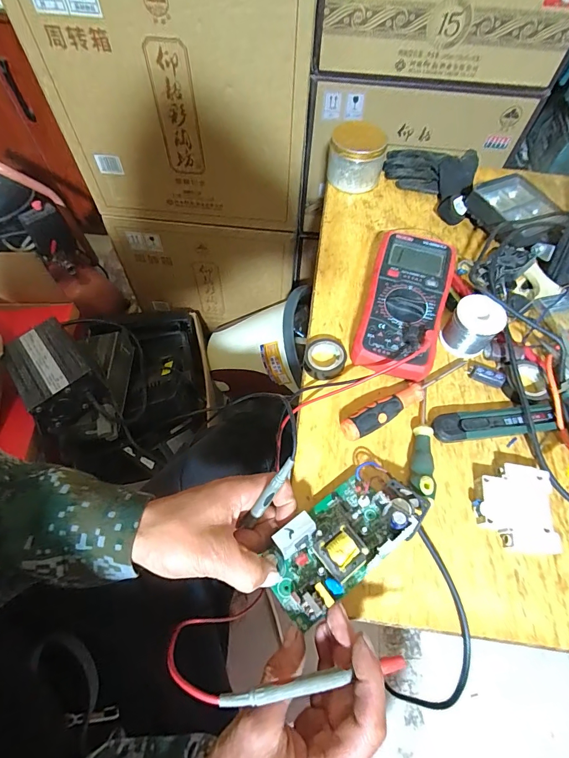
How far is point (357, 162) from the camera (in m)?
0.55
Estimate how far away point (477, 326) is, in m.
0.41
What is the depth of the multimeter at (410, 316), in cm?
44.1
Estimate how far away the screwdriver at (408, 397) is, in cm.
40.3
